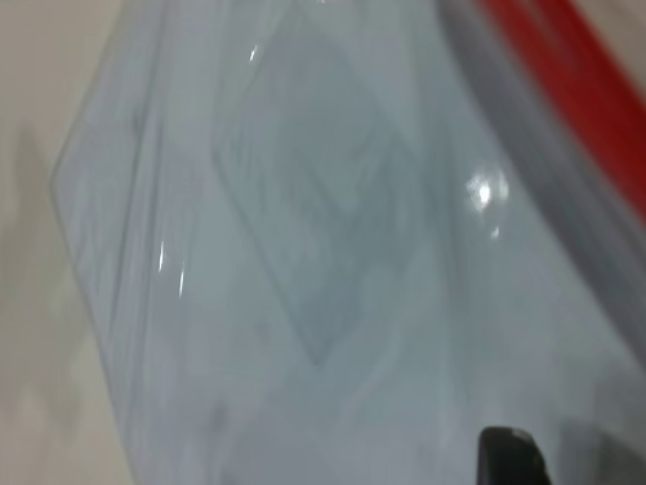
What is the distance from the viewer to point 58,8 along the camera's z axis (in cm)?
37.7

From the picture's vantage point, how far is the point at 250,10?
251 millimetres

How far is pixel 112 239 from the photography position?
0.33 metres

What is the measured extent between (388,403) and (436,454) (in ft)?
0.06

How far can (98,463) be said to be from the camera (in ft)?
1.07

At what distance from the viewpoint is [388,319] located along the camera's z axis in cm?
19.7

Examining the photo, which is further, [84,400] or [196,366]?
[84,400]

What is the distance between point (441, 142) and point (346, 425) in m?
0.08

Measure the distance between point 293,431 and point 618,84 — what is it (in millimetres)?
131

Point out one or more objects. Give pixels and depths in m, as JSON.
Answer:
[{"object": "red strip", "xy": [605, 96], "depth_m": 0.155}, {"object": "bag", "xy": [323, 288], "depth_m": 0.219}]

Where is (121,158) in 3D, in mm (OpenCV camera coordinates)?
(-81, -34, 321)

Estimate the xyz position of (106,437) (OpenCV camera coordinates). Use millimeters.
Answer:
(-88, 80, 322)

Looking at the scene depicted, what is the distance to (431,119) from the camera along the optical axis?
0.619 ft

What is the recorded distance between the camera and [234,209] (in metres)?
0.26

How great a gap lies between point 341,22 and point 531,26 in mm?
63

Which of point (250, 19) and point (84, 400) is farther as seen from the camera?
point (84, 400)

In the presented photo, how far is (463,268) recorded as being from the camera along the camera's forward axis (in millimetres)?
179

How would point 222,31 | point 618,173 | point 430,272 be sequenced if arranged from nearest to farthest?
point 618,173
point 430,272
point 222,31
